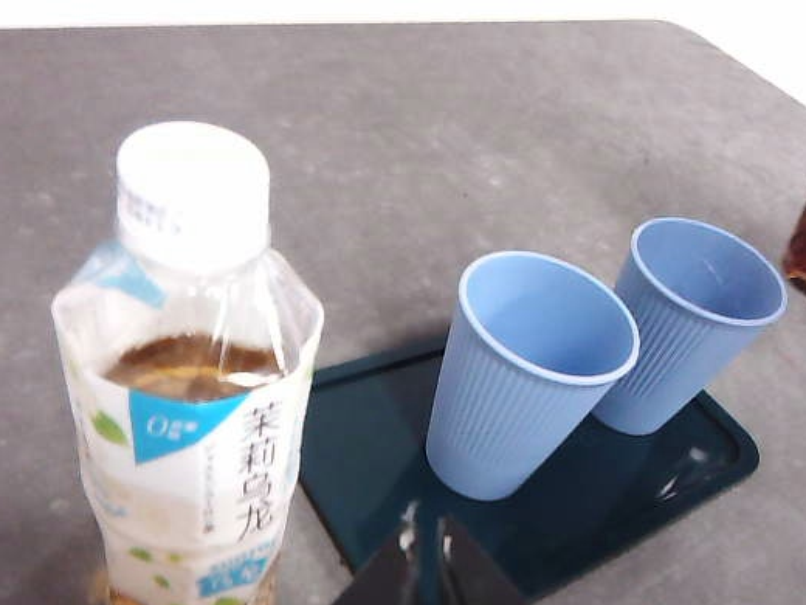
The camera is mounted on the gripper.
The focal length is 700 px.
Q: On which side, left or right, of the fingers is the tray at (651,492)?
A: Right.
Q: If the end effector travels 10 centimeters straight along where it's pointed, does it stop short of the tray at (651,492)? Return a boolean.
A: True
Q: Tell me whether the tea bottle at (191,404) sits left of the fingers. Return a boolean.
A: True
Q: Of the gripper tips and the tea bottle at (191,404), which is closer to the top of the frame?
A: The tea bottle at (191,404).
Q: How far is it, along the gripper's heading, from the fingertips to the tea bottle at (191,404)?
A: Roughly 3.8 centimeters.
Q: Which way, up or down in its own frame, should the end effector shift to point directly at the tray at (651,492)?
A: Down.
